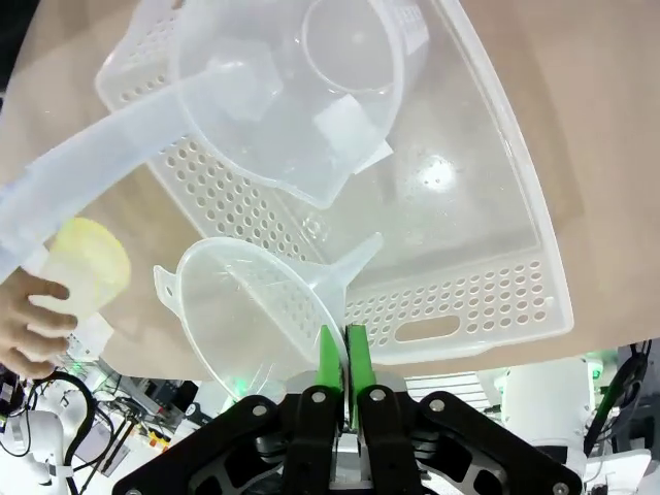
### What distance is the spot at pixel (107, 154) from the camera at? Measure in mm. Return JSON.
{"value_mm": 154}

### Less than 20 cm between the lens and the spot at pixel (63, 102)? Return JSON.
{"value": false}

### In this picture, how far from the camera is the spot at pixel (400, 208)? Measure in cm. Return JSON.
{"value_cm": 28}

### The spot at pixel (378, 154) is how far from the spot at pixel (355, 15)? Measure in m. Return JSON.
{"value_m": 0.10}

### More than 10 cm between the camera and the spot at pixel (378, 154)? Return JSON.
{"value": true}

